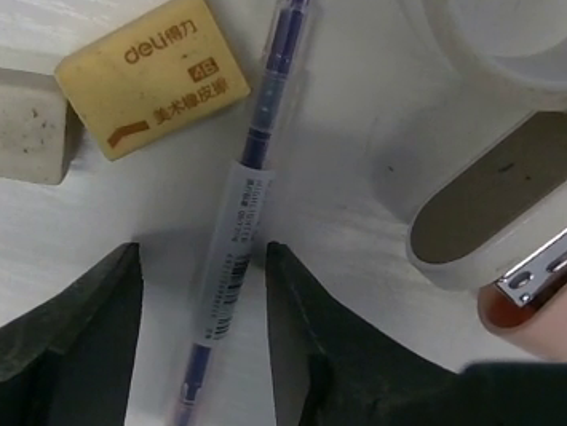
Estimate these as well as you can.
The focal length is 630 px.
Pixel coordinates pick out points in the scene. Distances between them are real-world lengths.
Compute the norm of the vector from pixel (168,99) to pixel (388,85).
4.7 cm
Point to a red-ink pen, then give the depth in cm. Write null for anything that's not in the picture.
null
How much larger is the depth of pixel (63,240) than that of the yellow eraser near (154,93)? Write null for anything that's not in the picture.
2.6 cm
